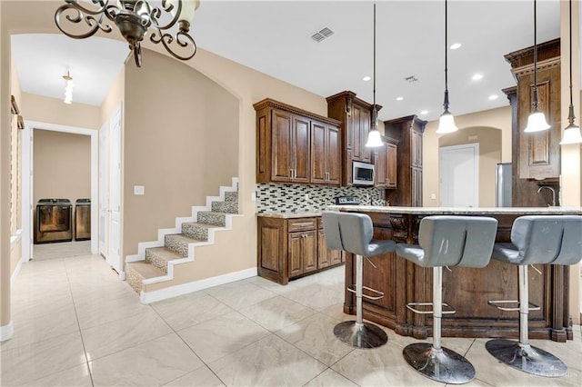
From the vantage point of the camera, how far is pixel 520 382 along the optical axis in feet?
5.48

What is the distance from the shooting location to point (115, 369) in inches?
72.2

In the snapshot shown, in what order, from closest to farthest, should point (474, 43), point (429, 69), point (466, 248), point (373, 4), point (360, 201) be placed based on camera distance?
point (466, 248) < point (373, 4) < point (474, 43) < point (429, 69) < point (360, 201)

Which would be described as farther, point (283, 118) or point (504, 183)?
point (504, 183)

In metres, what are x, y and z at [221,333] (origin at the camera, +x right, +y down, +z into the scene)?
(-0.60, 1.21, 2.29)

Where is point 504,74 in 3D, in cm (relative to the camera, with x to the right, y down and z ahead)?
(327, -182, 407)

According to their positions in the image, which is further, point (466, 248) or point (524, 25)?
point (524, 25)

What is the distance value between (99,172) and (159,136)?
6.55 feet

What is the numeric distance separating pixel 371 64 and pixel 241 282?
3.55 m

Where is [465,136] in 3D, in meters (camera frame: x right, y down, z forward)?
(4.23, -1.38, 6.45)

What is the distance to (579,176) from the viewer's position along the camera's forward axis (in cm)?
239

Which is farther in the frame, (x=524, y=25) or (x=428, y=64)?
(x=428, y=64)

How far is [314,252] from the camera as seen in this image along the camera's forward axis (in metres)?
3.90

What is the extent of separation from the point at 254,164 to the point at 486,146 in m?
5.55

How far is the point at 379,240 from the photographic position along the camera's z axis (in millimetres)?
2424

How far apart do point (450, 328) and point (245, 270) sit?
2.54 metres

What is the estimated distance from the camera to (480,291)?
2.22 meters

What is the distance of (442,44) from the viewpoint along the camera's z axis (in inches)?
128

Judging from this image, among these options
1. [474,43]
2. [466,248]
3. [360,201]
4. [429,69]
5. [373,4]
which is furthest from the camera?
[360,201]

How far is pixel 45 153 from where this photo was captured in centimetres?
646

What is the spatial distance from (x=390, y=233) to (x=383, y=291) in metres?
0.55

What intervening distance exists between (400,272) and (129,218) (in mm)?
3501

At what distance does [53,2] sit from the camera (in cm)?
233
